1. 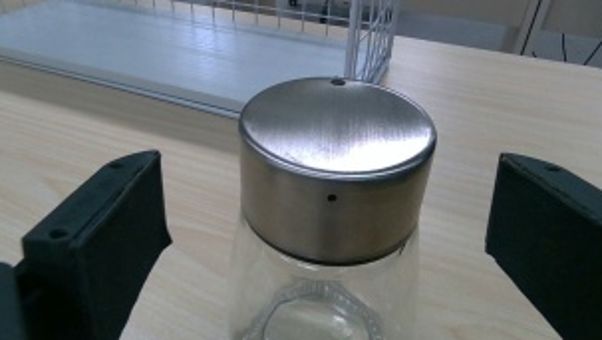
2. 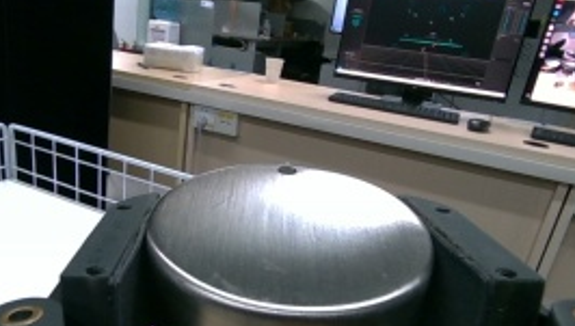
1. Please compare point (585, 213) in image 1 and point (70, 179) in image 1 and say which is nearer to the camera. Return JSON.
{"answer": "point (585, 213) in image 1"}
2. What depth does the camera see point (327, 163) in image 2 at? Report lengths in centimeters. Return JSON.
{"answer_cm": 155.7}
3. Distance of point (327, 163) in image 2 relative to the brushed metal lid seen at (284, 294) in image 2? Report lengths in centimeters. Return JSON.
{"answer_cm": 150.0}
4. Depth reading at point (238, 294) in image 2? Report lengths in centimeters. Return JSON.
{"answer_cm": 6.2}
